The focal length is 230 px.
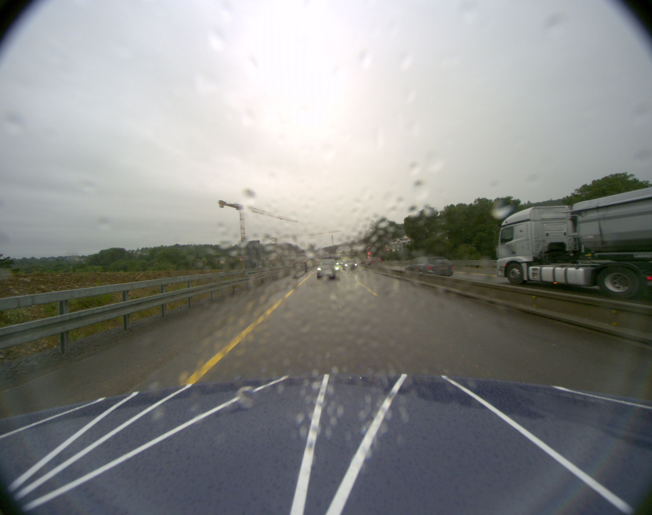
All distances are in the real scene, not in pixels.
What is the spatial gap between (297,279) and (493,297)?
14.0 m

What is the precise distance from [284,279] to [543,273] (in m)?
16.3

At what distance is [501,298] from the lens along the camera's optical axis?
6.54 m

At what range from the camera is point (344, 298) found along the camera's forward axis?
944 cm

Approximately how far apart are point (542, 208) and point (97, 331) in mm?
15073

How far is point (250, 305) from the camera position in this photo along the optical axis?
8659mm

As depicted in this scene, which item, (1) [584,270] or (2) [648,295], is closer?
(2) [648,295]

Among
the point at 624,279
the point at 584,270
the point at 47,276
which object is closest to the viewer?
the point at 624,279

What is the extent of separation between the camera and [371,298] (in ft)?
30.1

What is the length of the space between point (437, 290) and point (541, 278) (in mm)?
4166

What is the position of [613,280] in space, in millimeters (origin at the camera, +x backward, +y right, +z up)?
(-7343, 9172, -657)

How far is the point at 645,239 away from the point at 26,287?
21915mm

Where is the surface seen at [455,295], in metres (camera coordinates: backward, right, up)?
(-8.73, 4.89, -1.35)

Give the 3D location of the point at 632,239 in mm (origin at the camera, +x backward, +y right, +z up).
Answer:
(-6850, 9127, 632)

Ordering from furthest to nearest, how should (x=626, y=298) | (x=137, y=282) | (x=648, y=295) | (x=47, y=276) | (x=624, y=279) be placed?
(x=137, y=282) → (x=47, y=276) → (x=626, y=298) → (x=624, y=279) → (x=648, y=295)

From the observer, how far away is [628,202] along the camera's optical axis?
6.75 meters

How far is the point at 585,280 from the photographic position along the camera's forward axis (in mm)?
7969

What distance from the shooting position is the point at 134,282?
582 inches

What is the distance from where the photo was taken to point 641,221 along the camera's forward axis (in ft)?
21.6

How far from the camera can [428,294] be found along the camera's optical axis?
9.61 m

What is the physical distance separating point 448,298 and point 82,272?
1882 cm

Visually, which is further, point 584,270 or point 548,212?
point 548,212

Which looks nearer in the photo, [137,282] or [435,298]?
[435,298]
